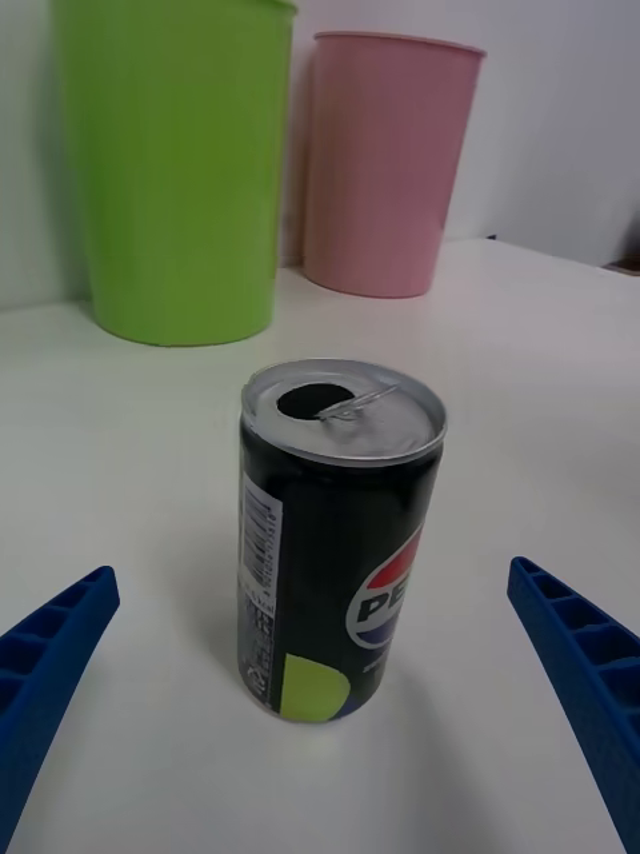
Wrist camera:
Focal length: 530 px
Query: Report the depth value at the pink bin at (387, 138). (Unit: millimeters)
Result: 472
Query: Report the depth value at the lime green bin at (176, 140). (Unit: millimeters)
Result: 325
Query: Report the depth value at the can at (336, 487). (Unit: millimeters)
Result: 115
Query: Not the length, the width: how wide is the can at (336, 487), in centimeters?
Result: 4.7
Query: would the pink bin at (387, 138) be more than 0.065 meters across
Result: yes
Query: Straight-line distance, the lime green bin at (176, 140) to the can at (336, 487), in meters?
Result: 0.300
